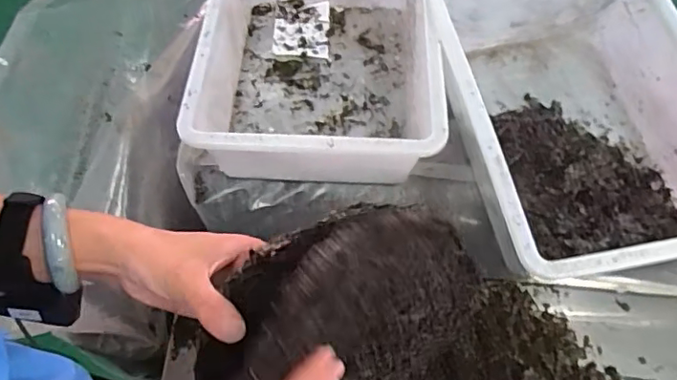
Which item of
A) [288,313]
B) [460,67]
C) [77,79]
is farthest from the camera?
[77,79]

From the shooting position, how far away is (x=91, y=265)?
0.391 metres

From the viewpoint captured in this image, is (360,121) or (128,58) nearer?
(360,121)

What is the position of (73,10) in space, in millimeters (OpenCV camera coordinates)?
(-429, -289, 885)

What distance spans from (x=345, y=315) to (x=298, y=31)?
1.833 feet

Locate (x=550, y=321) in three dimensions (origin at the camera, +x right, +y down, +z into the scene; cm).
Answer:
(29.0, 18.0, 80.4)

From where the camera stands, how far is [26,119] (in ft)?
2.769

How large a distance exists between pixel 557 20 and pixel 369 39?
0.811 feet

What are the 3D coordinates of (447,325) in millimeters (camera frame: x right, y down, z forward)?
(82, 103, 442)

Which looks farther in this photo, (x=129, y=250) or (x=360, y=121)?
(x=360, y=121)

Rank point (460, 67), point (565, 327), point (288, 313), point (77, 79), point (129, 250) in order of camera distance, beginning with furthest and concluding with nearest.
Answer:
point (77, 79) > point (565, 327) > point (460, 67) > point (129, 250) > point (288, 313)

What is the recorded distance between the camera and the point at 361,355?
40.4 centimetres

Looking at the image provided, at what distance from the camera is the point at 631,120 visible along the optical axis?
743mm

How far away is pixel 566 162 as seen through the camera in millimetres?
670

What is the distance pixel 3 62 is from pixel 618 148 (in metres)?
0.858

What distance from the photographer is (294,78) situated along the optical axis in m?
0.764

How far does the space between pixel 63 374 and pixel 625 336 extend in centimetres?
72.1

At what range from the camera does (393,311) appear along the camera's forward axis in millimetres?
396

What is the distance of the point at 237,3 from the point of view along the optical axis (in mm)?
802

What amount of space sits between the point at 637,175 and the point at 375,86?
0.335 metres

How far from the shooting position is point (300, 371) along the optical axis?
33.2 cm

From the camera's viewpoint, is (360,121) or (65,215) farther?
(360,121)

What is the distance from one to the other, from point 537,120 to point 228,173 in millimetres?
386
